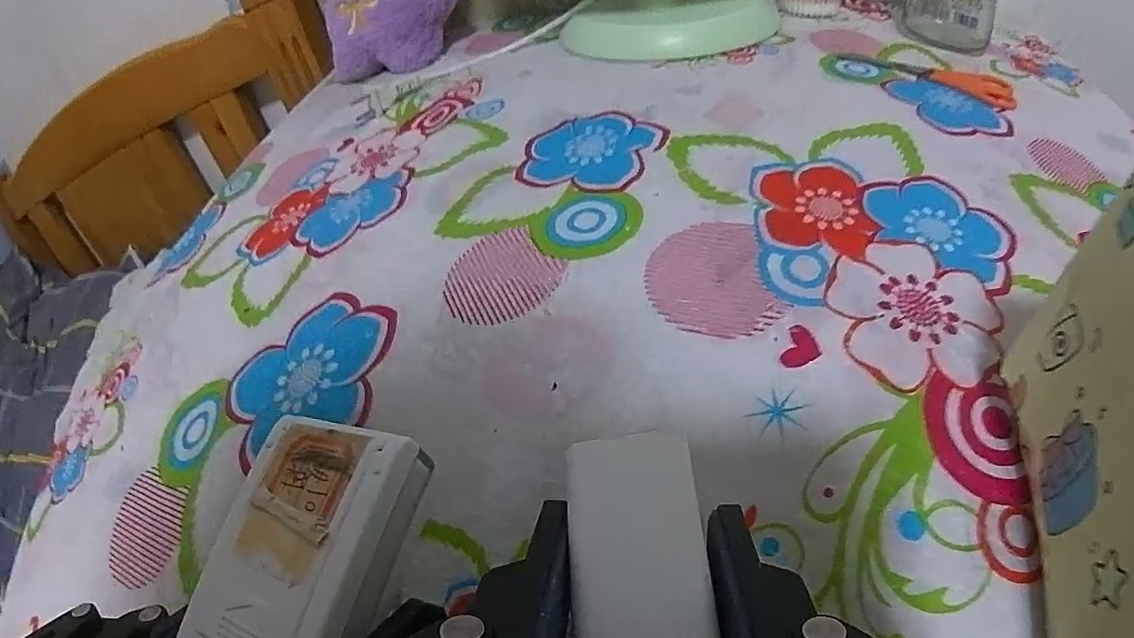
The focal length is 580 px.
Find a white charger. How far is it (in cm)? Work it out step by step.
Location: (637, 548)
Edge pixels: (571, 599), (711, 583)
Size in the image = √((711 - 571)² + (599 - 583)²) = 141 px
Physical size ≈ 2.5 cm
Depth = focal length · physical size / size in the image = 580 · 2.5 / 141 = 10.3 cm
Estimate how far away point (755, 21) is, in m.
0.360
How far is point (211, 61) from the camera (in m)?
0.447
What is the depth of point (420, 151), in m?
0.316
